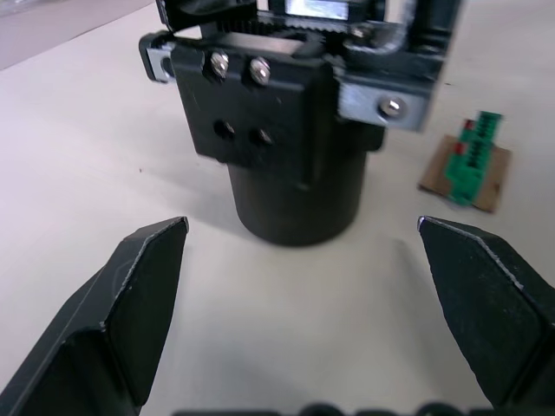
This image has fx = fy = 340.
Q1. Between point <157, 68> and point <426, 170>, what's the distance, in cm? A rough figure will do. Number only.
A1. 12

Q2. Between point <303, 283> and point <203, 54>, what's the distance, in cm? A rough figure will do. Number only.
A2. 8

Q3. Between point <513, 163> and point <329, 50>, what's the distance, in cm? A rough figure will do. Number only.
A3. 12

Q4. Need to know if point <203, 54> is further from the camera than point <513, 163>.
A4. No

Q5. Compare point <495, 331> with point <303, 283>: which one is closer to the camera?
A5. point <495, 331>

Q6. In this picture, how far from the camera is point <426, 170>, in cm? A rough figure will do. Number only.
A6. 15

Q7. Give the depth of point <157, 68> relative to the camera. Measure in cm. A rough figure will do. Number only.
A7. 10

